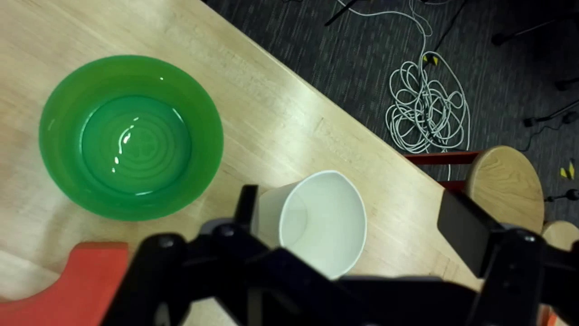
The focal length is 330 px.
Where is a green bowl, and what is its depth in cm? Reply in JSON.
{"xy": [131, 130], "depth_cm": 27.8}
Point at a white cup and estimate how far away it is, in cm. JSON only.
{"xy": [310, 221], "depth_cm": 32.3}
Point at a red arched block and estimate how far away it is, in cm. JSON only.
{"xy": [71, 304], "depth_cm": 22.2}
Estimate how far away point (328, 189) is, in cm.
27.8
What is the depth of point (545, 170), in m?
2.318
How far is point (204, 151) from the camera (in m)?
0.283
